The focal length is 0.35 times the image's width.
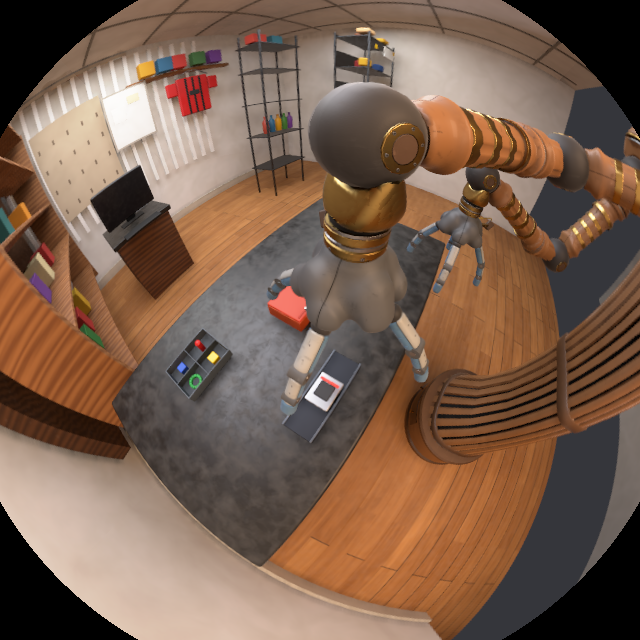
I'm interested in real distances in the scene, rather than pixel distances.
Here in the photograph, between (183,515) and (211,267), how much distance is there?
2.190 meters

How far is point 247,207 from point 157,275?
64.33 inches

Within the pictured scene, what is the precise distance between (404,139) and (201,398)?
2.335ft

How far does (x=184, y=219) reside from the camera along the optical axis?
2.759 m

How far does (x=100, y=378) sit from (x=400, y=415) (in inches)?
65.98

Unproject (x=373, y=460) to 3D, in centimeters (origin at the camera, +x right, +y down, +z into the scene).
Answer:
(33.0, 86.7, 115.2)

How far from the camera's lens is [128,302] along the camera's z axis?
1882 mm

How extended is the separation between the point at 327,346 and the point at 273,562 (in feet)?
4.782

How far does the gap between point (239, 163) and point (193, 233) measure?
1.829 metres

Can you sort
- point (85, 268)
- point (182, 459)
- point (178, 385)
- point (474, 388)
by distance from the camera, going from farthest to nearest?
1. point (85, 268)
2. point (474, 388)
3. point (178, 385)
4. point (182, 459)

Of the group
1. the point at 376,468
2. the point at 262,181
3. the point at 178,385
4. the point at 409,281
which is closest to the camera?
the point at 178,385

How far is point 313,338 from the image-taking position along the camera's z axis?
226 millimetres

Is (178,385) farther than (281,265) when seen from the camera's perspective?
No

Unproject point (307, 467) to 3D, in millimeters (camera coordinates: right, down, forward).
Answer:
(-32, 374, 476)

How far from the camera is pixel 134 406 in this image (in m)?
0.535

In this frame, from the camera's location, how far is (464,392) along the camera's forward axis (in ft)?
3.148

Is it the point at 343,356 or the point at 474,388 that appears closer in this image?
the point at 343,356

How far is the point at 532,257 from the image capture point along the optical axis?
2.313 metres

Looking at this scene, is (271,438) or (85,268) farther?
(85,268)

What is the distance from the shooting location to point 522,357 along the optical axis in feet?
4.777

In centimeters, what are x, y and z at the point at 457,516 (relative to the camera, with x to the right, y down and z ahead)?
(91.9, 131.3, 85.4)

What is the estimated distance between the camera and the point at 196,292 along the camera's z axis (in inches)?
75.08

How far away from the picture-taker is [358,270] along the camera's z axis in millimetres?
187
